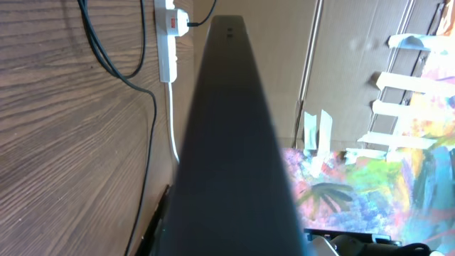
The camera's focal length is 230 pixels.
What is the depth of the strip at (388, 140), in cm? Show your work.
Real size ≈ 31.6 cm
Endpoints: (362, 137), (431, 145)
Size in pixels = sqrt((431 - 362)^2 + (145 - 137)^2) = 69 px
Depth = focal length * real size / size in pixels = 230 * 31.6 / 69 = 105.3 cm
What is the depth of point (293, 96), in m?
0.953
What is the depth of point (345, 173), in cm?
110.9
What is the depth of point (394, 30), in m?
0.839
